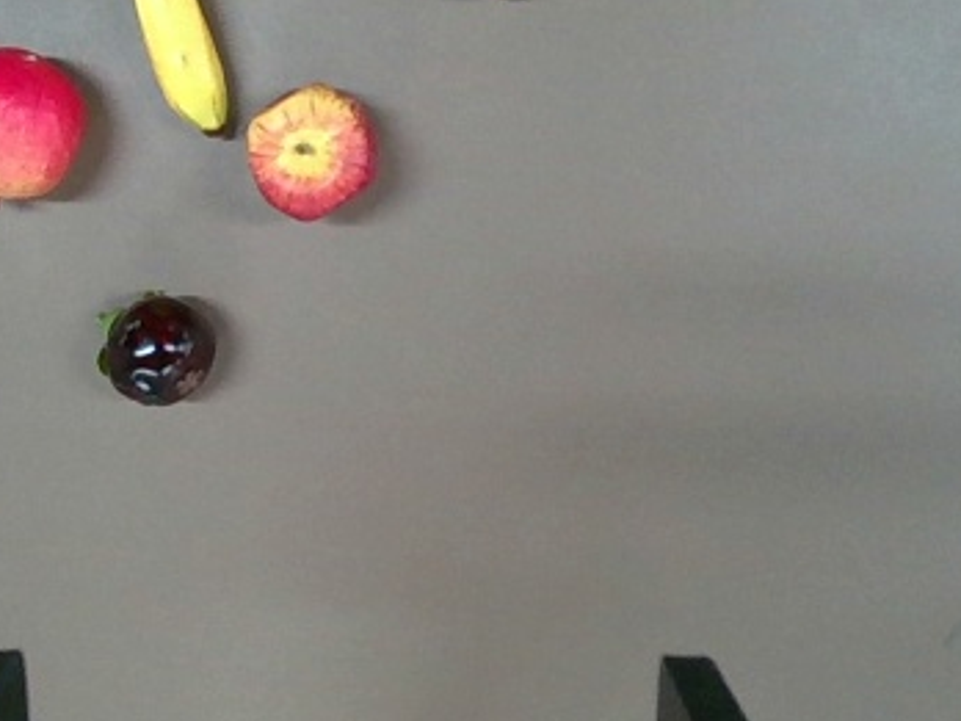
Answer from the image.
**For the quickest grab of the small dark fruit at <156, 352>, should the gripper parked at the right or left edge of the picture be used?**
left

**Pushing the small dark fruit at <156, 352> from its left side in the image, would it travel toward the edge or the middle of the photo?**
the middle

